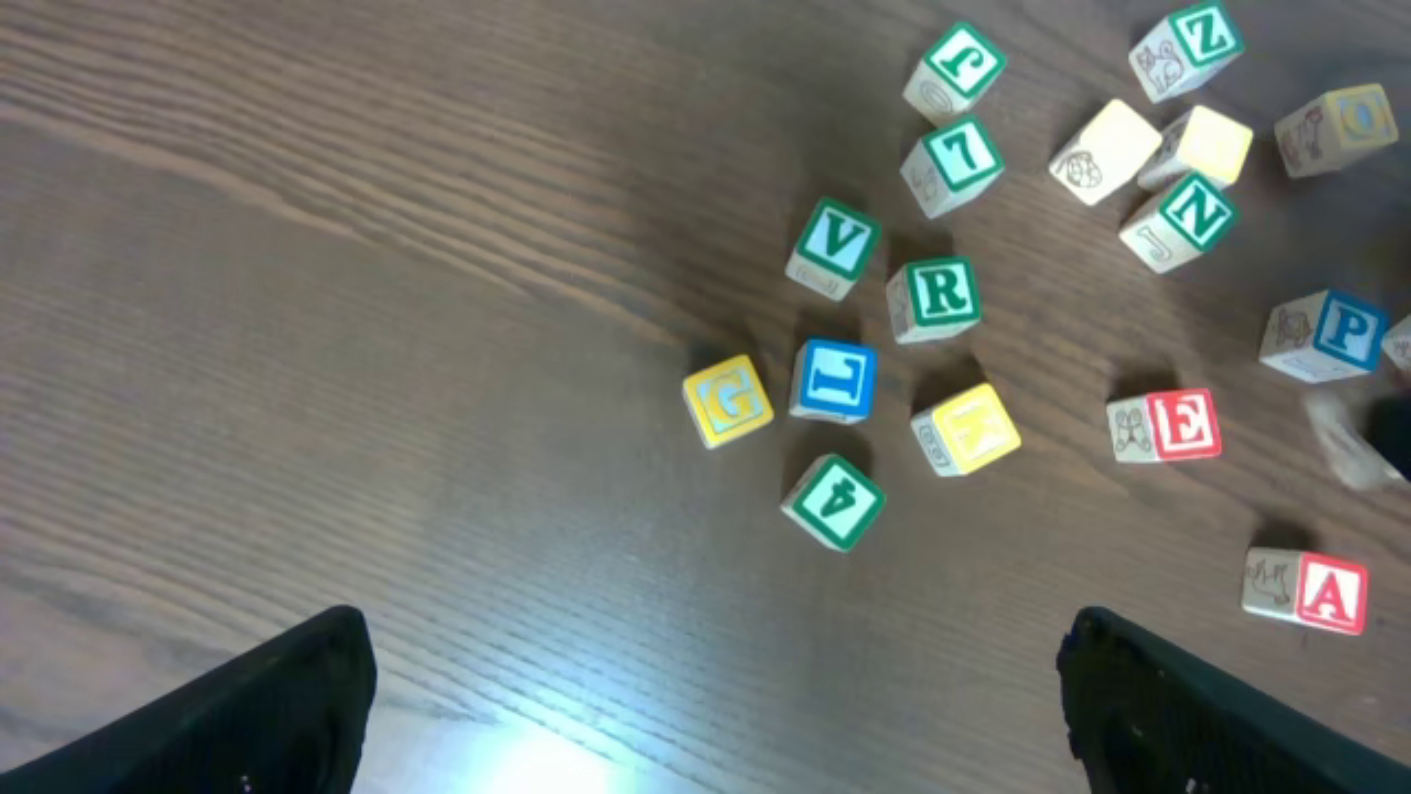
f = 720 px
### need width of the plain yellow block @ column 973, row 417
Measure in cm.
about 2.9 cm

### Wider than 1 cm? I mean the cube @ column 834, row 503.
yes

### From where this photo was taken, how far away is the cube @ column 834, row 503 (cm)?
about 29.5 cm

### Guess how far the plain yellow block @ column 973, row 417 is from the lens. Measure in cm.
about 30.3 cm

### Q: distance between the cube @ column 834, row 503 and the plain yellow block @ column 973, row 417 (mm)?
about 70 mm

